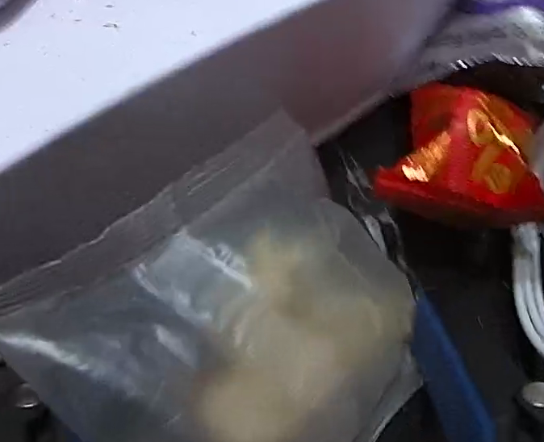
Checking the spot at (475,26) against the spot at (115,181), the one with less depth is the spot at (115,181).
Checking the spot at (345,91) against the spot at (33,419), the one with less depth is the spot at (33,419).
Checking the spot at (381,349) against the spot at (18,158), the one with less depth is the spot at (18,158).
